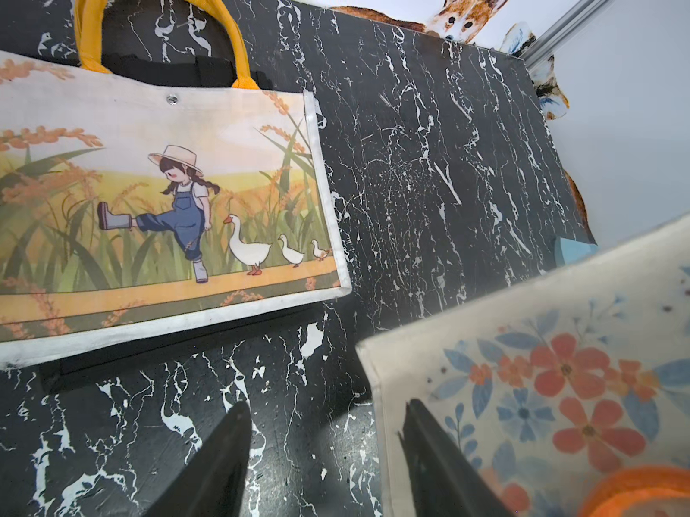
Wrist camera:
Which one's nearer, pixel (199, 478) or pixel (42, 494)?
Pixel (199, 478)
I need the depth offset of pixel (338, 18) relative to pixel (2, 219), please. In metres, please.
0.250 meters
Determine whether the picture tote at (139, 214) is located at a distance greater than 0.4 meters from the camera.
Nope
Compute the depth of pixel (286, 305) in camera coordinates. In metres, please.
0.306 meters
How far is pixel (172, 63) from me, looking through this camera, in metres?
0.342 meters
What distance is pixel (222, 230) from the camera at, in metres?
0.306 meters
